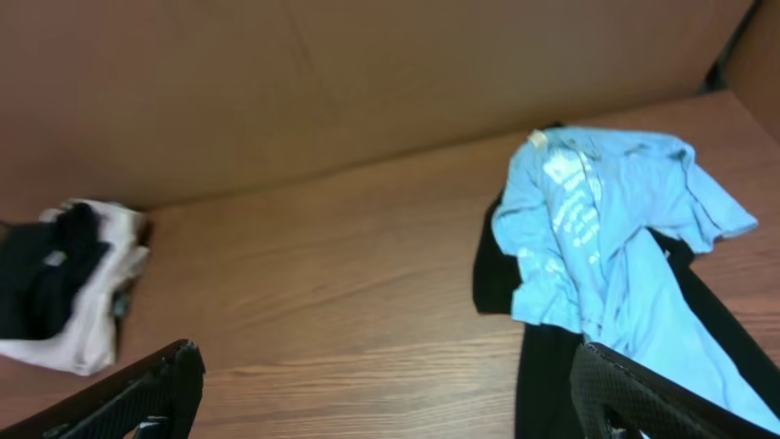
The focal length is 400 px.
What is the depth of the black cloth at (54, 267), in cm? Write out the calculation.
True span ≈ 20.9 cm
Opposite edges: (54, 221), (54, 334)
Apparent span = 334 − 221 = 113 px
Depth = focal length × true span ÷ apparent span = 400 × 20.9 ÷ 113 = 74.0 cm
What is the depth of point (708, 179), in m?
0.599
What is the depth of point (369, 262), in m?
0.684
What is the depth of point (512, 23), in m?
0.560
